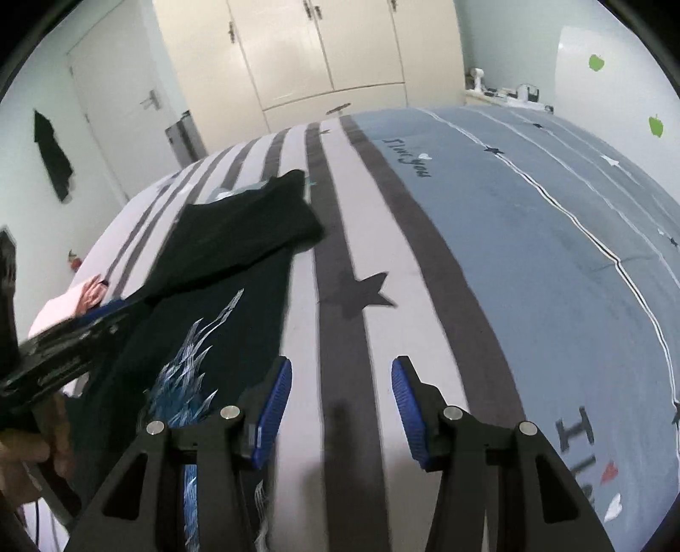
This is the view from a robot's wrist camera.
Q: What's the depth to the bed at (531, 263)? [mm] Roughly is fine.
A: around 217 mm
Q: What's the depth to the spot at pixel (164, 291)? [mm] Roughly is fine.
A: around 280 mm
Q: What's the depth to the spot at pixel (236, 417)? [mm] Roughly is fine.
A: around 71 mm
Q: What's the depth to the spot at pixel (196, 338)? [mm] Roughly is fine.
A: around 230 mm
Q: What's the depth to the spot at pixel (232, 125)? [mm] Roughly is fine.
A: around 1119 mm
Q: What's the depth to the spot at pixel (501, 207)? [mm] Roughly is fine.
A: around 283 mm
